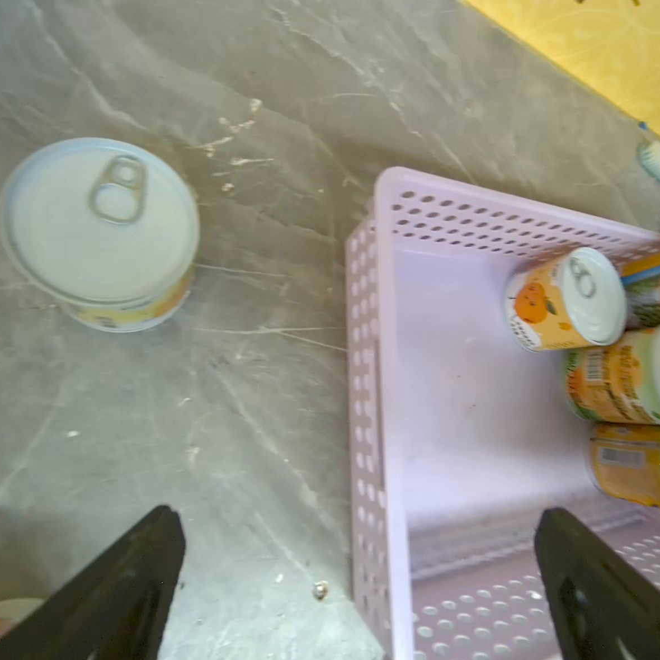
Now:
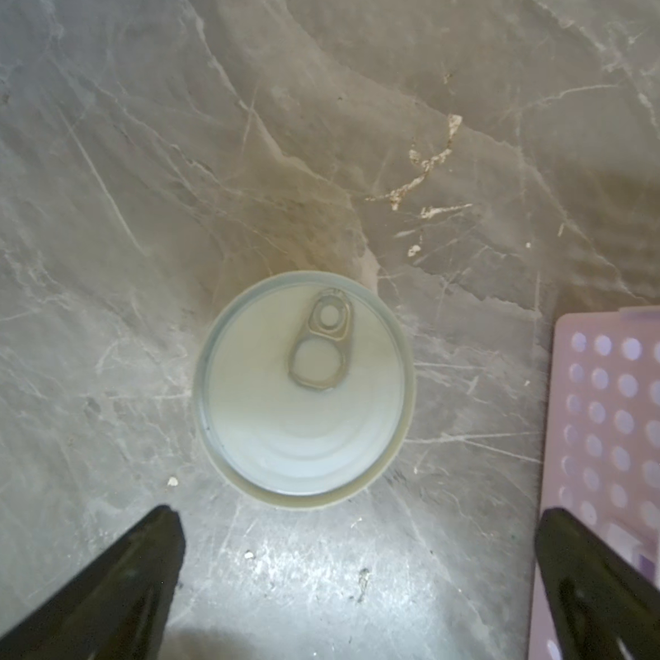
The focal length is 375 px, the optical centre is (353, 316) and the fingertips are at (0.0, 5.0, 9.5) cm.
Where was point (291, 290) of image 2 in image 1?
[90, 153]
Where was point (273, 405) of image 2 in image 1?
[76, 231]
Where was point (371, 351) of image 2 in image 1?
[162, 203]
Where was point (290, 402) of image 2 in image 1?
[92, 228]
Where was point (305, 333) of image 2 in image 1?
[104, 182]
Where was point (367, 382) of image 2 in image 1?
[160, 224]
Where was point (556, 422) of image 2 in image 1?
[348, 310]
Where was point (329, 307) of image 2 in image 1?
[126, 168]
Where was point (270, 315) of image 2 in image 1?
[72, 168]
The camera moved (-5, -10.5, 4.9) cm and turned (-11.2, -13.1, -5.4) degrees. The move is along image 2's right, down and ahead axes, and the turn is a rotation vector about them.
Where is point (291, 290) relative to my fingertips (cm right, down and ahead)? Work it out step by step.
Match in image 1: (90, 153)
Lens distortion: small
Without the rotation = (90, 153) rotated by (11.2, 13.1, 5.4) degrees = (200, 63)
Shift in y = 63 - 290 = -227 px
Pixels from centre = 63 - 316 = -253 px
Depth = (focal length × move down - pixels from centre × move ahead) / shift = (375 × (-10.5) - (-253) × 4.9) / (-227) = (-3937.5 - (-1239.7)) / (-227) = -2697.8 / (-227) = 11.9 cm
Right of the camera = (x - centre x) × depth / focal length = (291 - 353) × 11.9 / 375 = -2.0 cm
Down from the camera = (y - centre y) × depth / focal length = (290 - 316) × 11.9 / 375 = -0.8 cm
From the fingertips = (right, down, depth) - fingertips = (-2.0, -0.8, 11.9) - (0.0, 5.0, 9.5) = (-2.0, -5.8, 2.4) cm
Is that point where the fingertips would close? no
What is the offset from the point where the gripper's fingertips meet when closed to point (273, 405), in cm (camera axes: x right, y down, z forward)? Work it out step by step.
Match in image 1: (76, 231)
Lens distortion: small
Without the rotation = (76, 231) rotated by (11.2, 13.1, 5.4) degrees = (189, 145)
Shift in y = 145 - 405 = -260 px
Pixels from centre = 145 - 316 = -171 px
Depth = (focal length × move down - pixels from centre × move ahead) / shift = (375 × (-10.5) - (-171) × 4.9) / (-260) = (-3937.5 - (-837.9)) / (-260) = -3099.6 / (-260) = 11.9 cm
Right of the camera = (x - centre x) × depth / focal length = (273 - 353) × 11.9 / 375 = -2.5 cm
Down from the camera = (y - centre y) × depth / focal length = (405 - 316) × 11.9 / 375 = 2.8 cm
From the fingertips = (right, down, depth) - fingertips = (-2.5, 2.8, 11.9) - (0.0, 5.0, 9.5) = (-2.5, -2.2, 2.4) cm
Is that point where the fingertips would close? no
